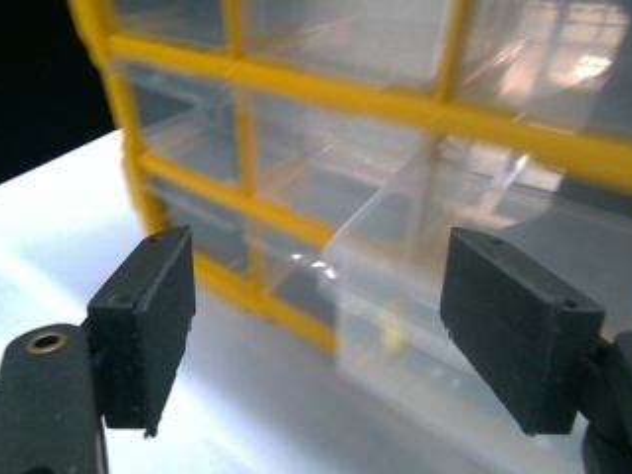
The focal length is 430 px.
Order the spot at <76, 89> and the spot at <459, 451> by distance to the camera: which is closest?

The spot at <459, 451>

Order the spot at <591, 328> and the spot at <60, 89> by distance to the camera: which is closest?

The spot at <591, 328>

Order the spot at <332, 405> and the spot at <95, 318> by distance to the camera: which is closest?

The spot at <95, 318>

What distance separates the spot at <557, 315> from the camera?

Approximately 7.3 cm

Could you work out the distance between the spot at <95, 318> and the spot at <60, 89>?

Approximately 123.6 cm

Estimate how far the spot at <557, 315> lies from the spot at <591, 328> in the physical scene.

Approximately 0.6 cm

